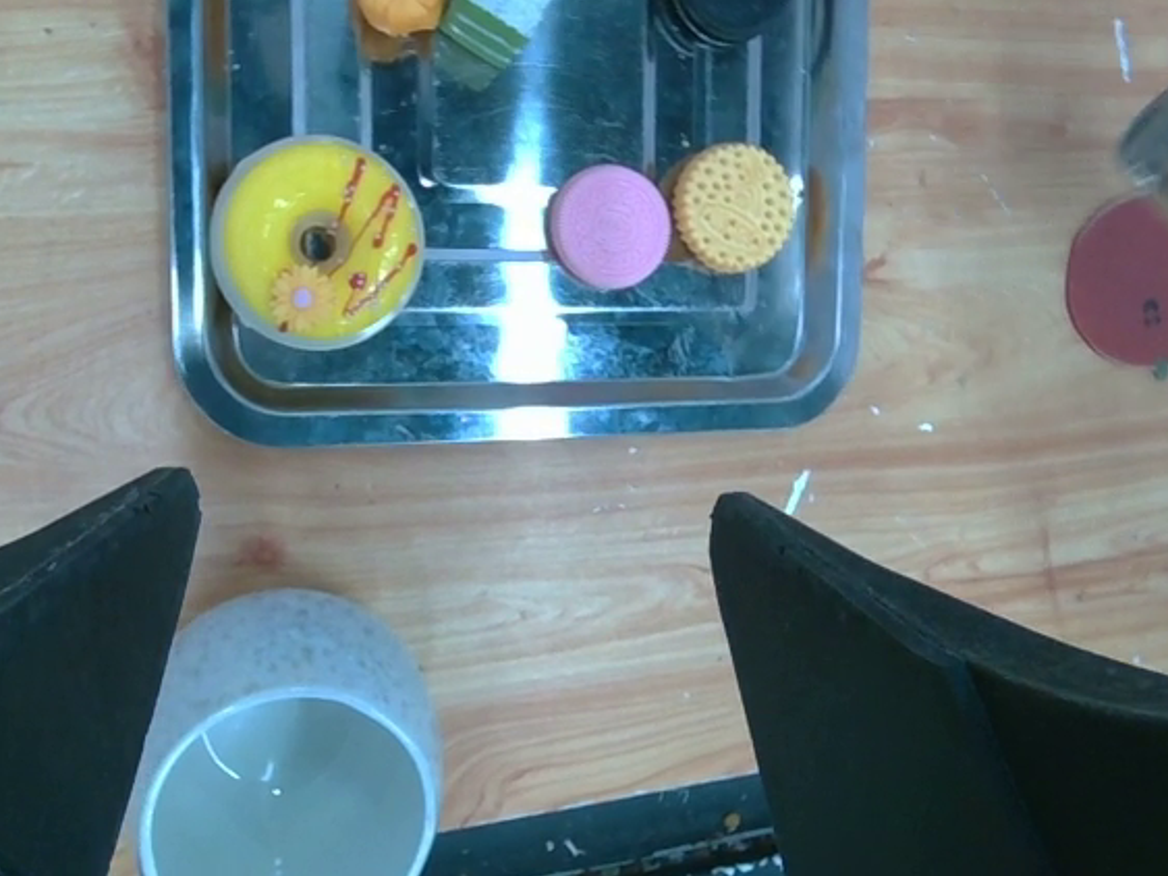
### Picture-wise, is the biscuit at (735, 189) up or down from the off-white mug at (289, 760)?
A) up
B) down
A

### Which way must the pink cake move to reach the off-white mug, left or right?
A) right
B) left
B

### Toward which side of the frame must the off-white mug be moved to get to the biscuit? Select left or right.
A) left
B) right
B

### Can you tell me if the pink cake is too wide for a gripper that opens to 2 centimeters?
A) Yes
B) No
A

